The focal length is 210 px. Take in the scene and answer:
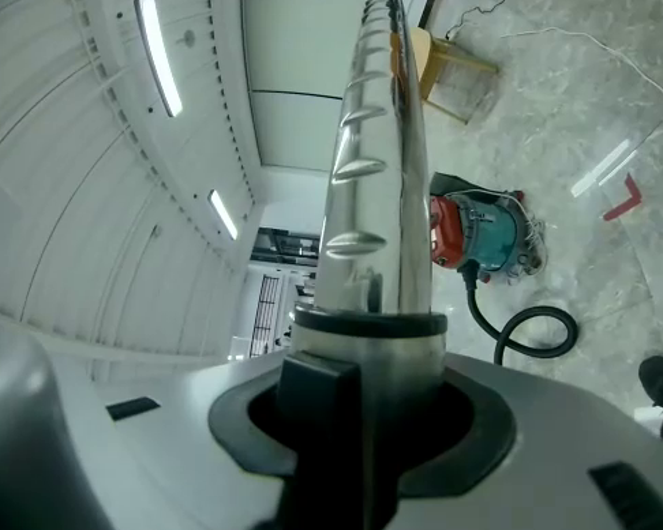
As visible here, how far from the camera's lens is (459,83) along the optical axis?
1058 millimetres

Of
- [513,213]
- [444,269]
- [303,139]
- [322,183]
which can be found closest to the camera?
[513,213]

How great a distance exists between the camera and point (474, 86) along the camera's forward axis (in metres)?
0.90

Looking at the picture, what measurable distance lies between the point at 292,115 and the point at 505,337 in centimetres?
414.0

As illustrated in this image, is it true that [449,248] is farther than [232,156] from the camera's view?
No

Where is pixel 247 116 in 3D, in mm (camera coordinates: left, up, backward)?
(1603, 2629, -3137)

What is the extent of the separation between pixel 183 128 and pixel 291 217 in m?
3.81

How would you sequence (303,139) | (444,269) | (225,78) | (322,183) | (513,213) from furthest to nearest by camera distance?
(322,183) > (303,139) > (225,78) > (444,269) > (513,213)

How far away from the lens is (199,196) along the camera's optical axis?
2812mm

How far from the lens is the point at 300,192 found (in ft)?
15.94

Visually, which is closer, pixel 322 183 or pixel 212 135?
pixel 212 135

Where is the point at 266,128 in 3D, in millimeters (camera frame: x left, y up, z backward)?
(1313, 2564, -3453)

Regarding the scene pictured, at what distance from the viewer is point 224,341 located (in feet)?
13.43

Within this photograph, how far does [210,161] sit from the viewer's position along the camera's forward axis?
9.508 ft

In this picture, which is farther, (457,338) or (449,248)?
(457,338)

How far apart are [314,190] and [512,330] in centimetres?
474.2

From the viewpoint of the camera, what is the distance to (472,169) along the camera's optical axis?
101.8 centimetres

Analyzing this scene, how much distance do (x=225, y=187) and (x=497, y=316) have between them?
427.7 centimetres

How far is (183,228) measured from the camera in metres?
2.62

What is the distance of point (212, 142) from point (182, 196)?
3.869ft

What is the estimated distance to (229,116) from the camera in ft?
9.96

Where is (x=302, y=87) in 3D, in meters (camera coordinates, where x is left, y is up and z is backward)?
(0.569, 2.847, -2.695)

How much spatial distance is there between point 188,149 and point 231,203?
65.58 inches
